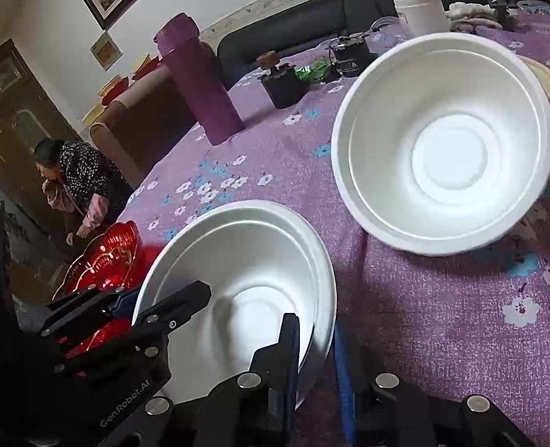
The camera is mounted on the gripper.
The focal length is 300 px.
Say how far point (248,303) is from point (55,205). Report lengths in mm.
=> about 1879 mm
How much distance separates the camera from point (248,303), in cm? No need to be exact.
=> about 18 cm
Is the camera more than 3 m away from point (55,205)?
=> no
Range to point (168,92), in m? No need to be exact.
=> about 1.48 m
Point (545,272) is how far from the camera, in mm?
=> about 116 mm
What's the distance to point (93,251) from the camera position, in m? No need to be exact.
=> about 0.36 m
